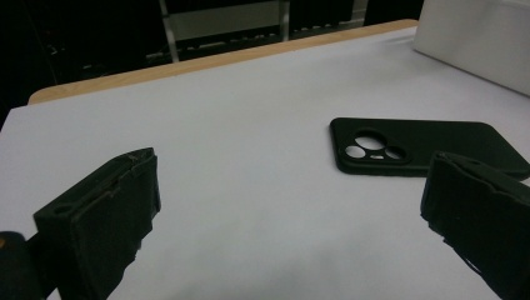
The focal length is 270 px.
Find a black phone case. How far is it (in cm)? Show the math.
Location: (419, 146)
Opposite edges: (333, 145), (517, 151)
Span in the image = √((517 - 333)² + (151 - 145)²) = 184 px
Physical span ≈ 16.5 cm
Distance = focal length × physical span / span in the image = 270 × 16.5 / 184 = 24.2 cm
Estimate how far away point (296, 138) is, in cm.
27.7
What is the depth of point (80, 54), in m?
1.67
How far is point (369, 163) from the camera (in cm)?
23.2
